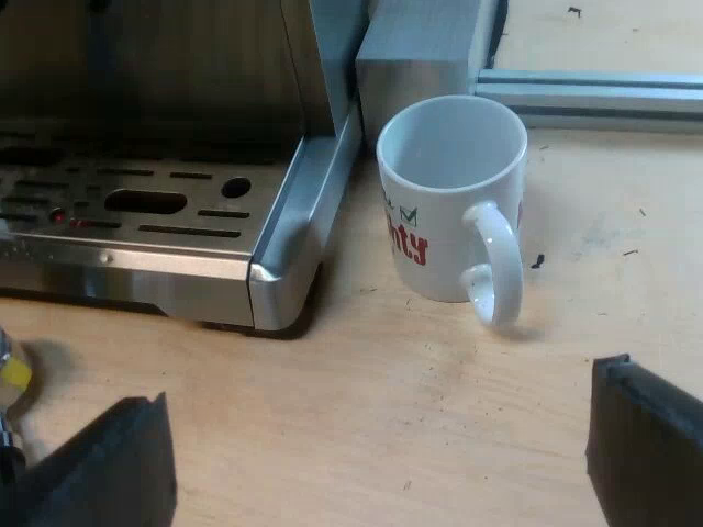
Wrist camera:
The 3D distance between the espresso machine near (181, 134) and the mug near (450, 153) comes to 188 millimetres.
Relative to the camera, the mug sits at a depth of 414 millimetres.
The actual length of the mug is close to 121 millimetres.
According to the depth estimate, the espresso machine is 466 millimetres from the camera.
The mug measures 76 millimetres across.
